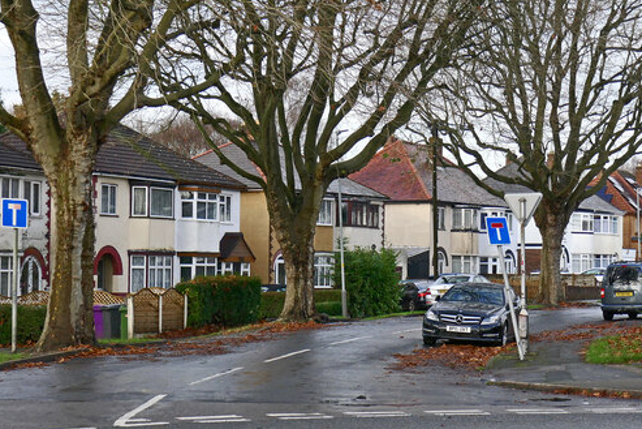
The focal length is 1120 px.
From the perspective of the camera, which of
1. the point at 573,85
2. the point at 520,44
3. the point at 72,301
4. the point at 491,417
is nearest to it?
the point at 491,417

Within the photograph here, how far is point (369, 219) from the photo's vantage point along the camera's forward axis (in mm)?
74416

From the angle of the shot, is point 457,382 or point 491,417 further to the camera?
point 457,382

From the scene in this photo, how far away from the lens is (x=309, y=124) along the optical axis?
3584 cm

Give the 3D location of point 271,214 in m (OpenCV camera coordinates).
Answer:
(-1.62, 0.00, 36.64)

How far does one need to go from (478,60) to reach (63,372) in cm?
1411

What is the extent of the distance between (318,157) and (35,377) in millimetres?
19096

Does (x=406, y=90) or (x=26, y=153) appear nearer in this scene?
(x=406, y=90)

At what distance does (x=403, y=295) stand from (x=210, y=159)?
1986 cm

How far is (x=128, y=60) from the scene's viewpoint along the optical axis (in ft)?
72.6

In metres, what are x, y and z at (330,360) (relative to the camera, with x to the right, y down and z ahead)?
(0.19, 2.96, 22.79)

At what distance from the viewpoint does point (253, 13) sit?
61.3 ft

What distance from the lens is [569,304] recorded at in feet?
190

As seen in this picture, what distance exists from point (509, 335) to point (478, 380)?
871 cm

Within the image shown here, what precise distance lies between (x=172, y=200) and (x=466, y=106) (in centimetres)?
2776

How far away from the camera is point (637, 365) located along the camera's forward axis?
20.4 meters

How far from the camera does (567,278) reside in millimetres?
77010

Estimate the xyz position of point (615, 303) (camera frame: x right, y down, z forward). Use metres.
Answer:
(10.43, 3.14, 39.68)

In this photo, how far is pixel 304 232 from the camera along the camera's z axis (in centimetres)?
3691

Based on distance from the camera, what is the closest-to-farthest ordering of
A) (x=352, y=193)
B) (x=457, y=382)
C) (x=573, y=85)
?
(x=457, y=382) < (x=573, y=85) < (x=352, y=193)

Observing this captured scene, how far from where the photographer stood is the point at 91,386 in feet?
56.9

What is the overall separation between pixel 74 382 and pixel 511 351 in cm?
1039

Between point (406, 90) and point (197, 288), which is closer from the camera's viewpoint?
point (406, 90)
